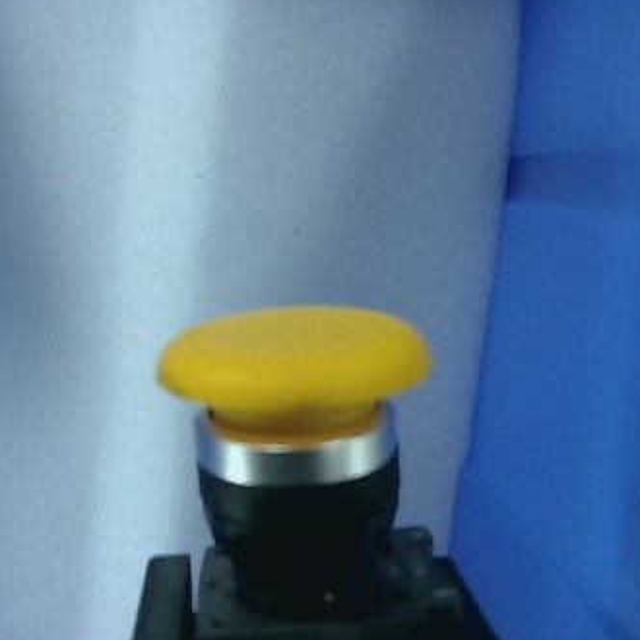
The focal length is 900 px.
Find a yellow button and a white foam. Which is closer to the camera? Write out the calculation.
Yellow button: at (284, 369), depth ≈ 13.2 cm
White foam: at (138, 123), depth ≈ 24.0 cm
Depths: 13.2 < 24.0
Closer: yellow button
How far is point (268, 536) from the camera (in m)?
0.130
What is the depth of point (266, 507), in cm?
13.0
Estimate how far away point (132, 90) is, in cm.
23.9
